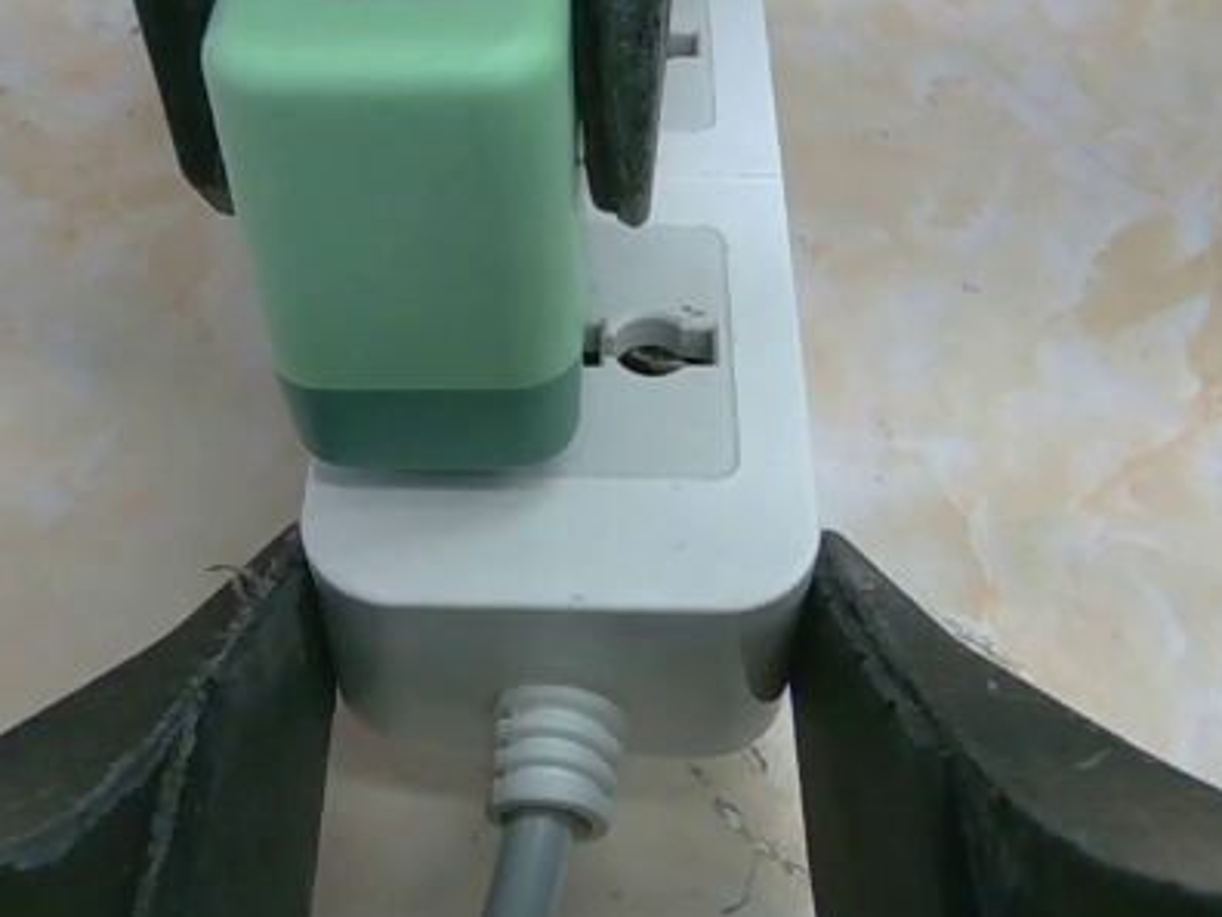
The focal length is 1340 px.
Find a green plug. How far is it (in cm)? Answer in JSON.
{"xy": [384, 54], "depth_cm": 8.9}
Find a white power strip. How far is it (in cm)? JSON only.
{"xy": [603, 575], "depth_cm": 12.0}
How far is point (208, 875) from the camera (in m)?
0.090
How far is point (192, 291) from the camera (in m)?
0.211
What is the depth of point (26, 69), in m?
0.239
